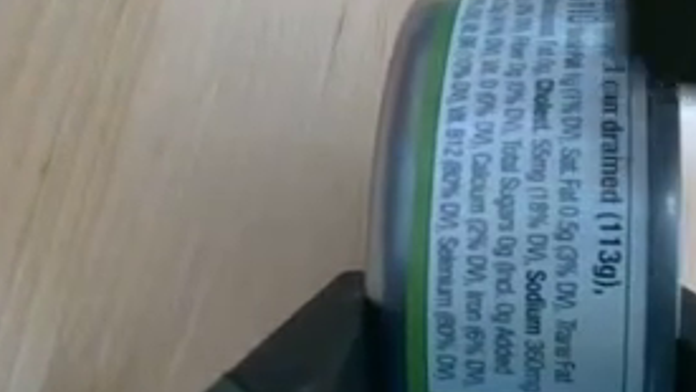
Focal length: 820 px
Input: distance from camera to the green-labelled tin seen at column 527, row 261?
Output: Around 0.088 m
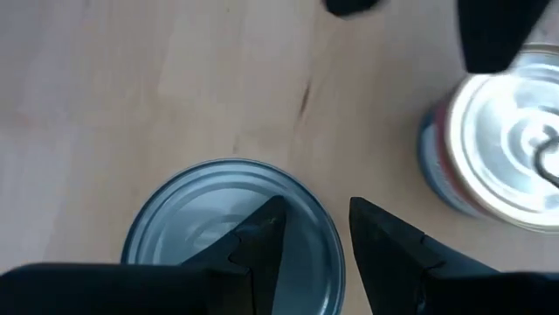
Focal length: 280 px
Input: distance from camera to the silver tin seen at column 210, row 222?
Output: Around 0.120 m
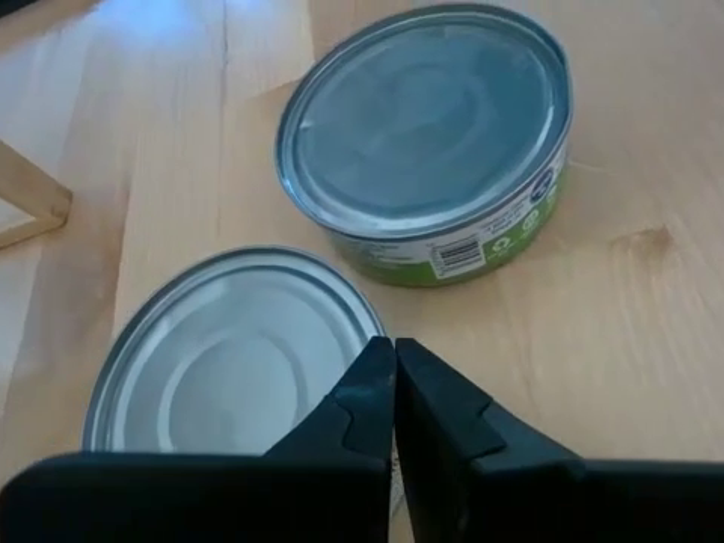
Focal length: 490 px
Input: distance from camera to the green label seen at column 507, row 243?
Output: Around 0.135 m
